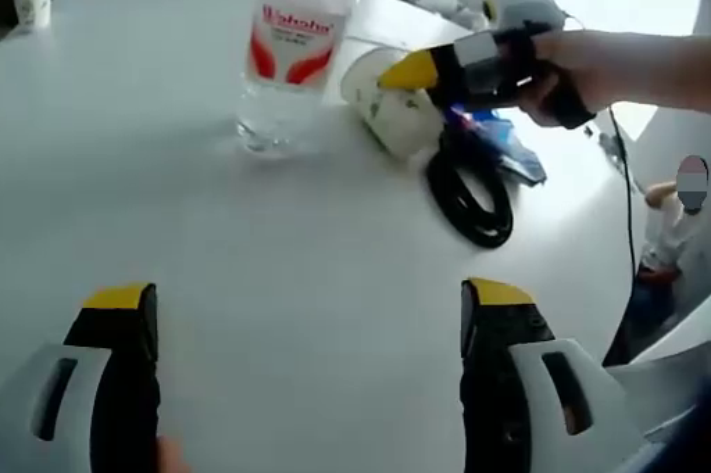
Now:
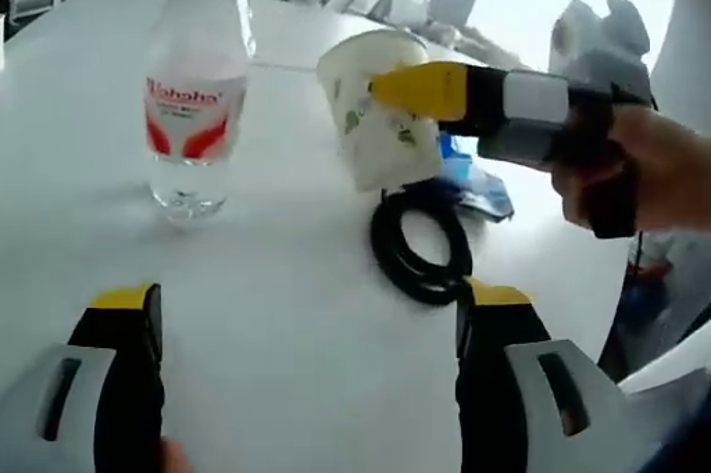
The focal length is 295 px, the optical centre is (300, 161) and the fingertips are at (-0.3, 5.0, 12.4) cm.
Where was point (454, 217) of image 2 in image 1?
[497, 176]
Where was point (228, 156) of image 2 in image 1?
[323, 88]
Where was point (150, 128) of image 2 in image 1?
[256, 54]
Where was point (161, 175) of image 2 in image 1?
[256, 104]
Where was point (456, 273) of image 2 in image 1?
[503, 223]
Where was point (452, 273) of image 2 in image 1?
[500, 222]
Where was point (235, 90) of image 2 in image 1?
[340, 26]
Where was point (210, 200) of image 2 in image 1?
[292, 135]
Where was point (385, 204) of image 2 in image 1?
[442, 152]
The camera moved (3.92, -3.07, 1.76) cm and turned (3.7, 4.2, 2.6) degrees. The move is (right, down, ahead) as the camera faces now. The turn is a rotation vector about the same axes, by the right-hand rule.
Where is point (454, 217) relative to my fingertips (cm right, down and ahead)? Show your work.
In image 1: (497, 176)
Lens distortion: too large to triangulate
Estimated depth ≈ 25.5 cm
Right of the camera ≈ 15.0 cm
Down from the camera ≈ 5.4 cm
From the fingertips = (right, down, depth) - fingertips = (15.0, 5.4, 25.5) - (-0.3, 5.0, 12.4) = (15.3, 0.4, 13.1) cm
Between the fingers? no
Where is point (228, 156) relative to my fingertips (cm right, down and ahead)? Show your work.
In image 1: (323, 88)
Lens distortion: small
With the camera's turn undone = (323, 88) rotated by (-3.7, -4.2, -2.6) degrees = (298, 108)
Disparity in x = 298 - 228 = 70 px
Pixels from centre = 298 - 300 = -2 px
Depth = (focal length * move right - pixels from centre * move ahead) / disparity = (295 * 3.92 - (-2) * 1.76) / 70 = (1156.4 - (-3.52)) / 70 = 1159.92 / 70 = 16.6 cm
Right of the camera = (x - centre x) * depth / focal length = (228 - 300) * 16.6 / 295 = -4.1 cm
Down from the camera = (y - centre y) * depth / focal length = (156 - 161) * 16.6 / 295 = -0.3 cm
From the fingertips = (right, down, depth) - fingertips = (-4.1, -0.3, 16.6) - (-0.3, 5.0, 12.4) = (-3.8, -5.3, 4.2) cm
Between the fingers? no
